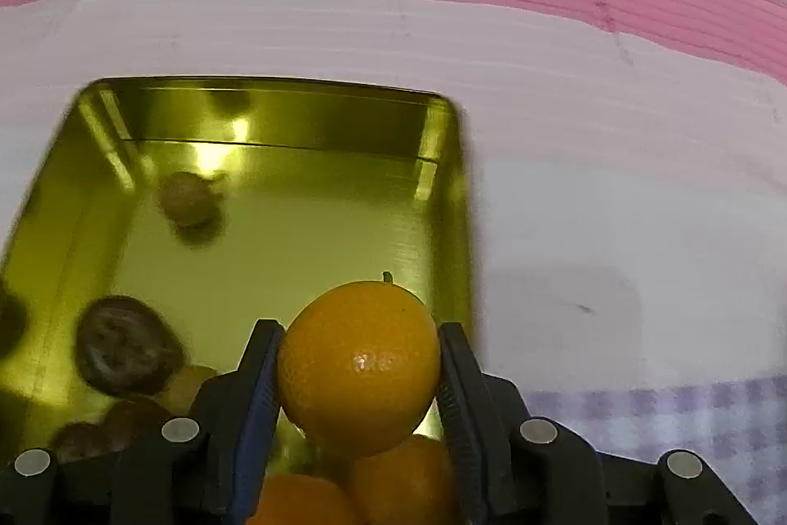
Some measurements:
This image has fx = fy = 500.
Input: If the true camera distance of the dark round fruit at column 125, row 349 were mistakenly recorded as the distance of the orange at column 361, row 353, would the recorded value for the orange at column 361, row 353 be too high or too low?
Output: too high
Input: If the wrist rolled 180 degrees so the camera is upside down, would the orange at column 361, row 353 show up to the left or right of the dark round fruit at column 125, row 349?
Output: left
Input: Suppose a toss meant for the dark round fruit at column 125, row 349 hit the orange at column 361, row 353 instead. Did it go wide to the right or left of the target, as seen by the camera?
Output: right
